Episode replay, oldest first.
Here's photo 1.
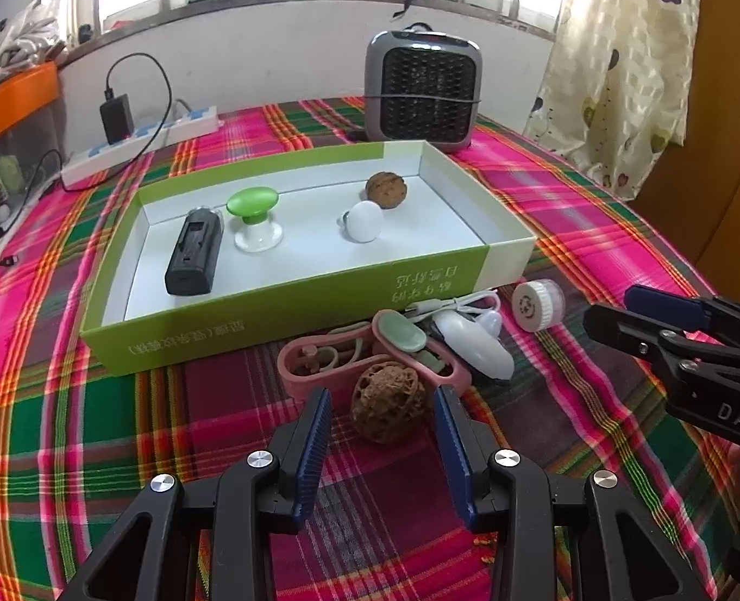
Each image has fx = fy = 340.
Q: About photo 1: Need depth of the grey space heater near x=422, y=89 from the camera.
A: 27.2 cm
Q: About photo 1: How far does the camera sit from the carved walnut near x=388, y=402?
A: 11.3 cm
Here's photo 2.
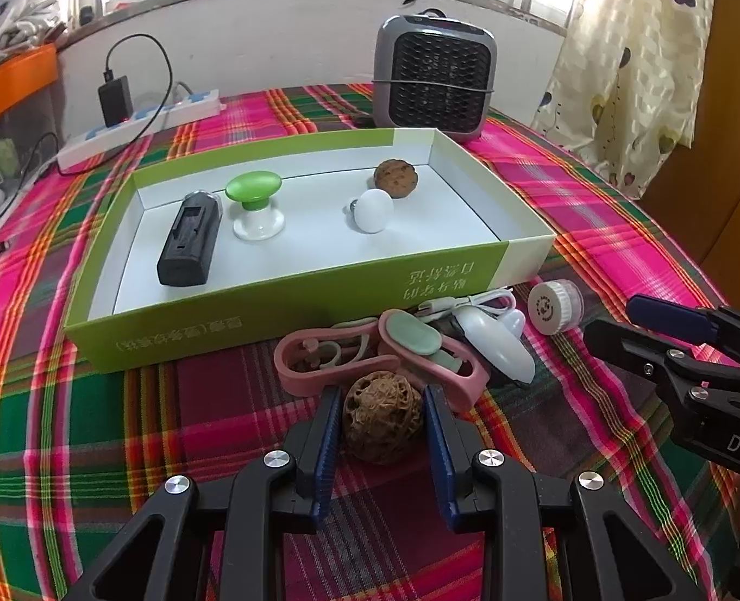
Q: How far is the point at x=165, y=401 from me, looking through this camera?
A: 11.9 cm
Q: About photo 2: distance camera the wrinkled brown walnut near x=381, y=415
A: 9.9 cm
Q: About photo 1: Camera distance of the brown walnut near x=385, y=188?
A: 22.6 cm
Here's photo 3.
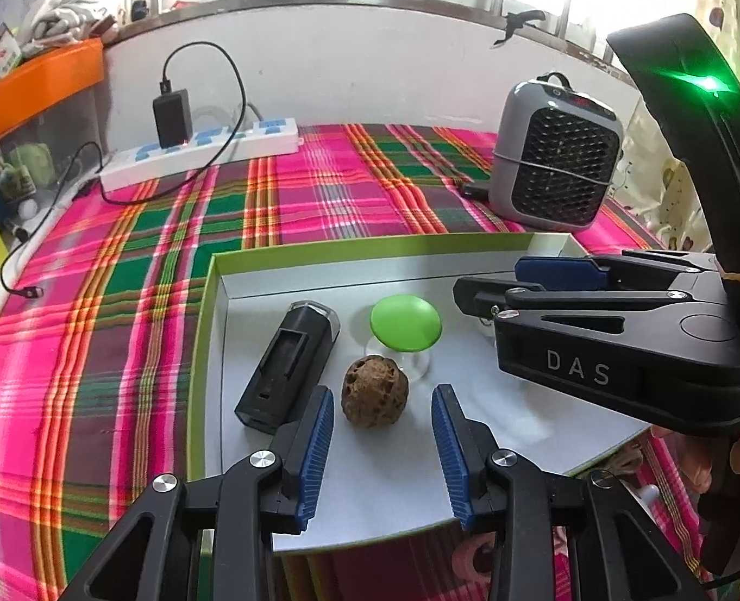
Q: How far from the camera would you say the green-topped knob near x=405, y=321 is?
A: 14.9 cm
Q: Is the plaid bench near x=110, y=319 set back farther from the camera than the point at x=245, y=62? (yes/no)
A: No
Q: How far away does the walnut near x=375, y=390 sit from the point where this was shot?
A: 12.9 cm
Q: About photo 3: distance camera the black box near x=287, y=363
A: 13.8 cm
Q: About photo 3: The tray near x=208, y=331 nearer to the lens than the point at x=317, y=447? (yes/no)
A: No
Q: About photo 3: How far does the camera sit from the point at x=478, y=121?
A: 51.1 cm
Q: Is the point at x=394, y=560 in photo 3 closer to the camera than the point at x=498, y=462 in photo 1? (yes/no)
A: No
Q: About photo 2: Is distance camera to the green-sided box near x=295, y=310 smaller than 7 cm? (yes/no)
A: No
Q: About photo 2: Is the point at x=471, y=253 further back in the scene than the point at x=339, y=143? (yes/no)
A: No
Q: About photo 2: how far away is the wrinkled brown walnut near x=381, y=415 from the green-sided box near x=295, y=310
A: 5.6 cm
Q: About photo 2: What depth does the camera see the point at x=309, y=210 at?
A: 20.9 cm
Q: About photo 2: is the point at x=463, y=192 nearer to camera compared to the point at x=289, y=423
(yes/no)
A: No
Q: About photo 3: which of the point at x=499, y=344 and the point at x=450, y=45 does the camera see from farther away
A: The point at x=450, y=45
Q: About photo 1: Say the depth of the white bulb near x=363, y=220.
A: 19.8 cm
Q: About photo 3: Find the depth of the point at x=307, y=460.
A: 7.9 cm
